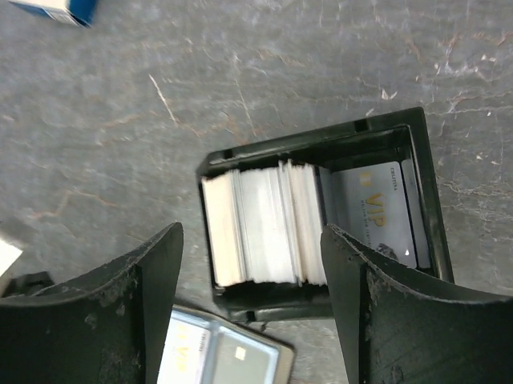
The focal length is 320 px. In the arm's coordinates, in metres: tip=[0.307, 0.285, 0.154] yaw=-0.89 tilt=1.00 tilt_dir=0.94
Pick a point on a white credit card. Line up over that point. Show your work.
White credit card: pixel (373, 208)
Going straight down, the gripper lands at: (292, 224)
Offset right in the image ~ 0.055 m
Offset up in the image ~ 0.011 m
Image right, in the arm's axes = (cos(yaw), sin(yaw)) = (cos(-0.89), sin(-0.89)) = (0.629, -0.777)
Image up, in the arm's axes = (-sin(yaw), cos(yaw)) = (0.777, 0.629)
Move = offset right * image right + offset up * image up = 0.055 * (0.629, -0.777) + 0.011 * (0.777, 0.629) = (0.043, -0.036) m
Target = tip + move = (0.307, 0.285) + (0.043, -0.036) = (0.350, 0.249) m
Distance to move = sqrt(0.043**2 + (-0.036)**2) = 0.056 m
Lined up already (within 0.02 m)? 0.056 >= 0.02, so no
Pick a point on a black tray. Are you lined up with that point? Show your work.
Black tray: pixel (390, 136)
Going straight down, the gripper lands at: (292, 224)
Offset right in the image ~ 0.067 m
Offset up in the image ~ 0.056 m
Image right, in the arm's axes = (cos(yaw), sin(yaw)) = (cos(-0.89), sin(-0.89)) = (0.629, -0.777)
Image up, in the arm's axes = (-sin(yaw), cos(yaw)) = (0.777, 0.629)
Move = offset right * image right + offset up * image up = 0.067 * (0.629, -0.777) + 0.056 * (0.777, 0.629) = (0.086, -0.017) m
Target = tip + move = (0.307, 0.285) + (0.086, -0.017) = (0.393, 0.268) m
Distance to move = sqrt(0.086**2 + (-0.017)**2) = 0.088 m
Lined up (within 0.02 m)? 0.088 >= 0.02, so no
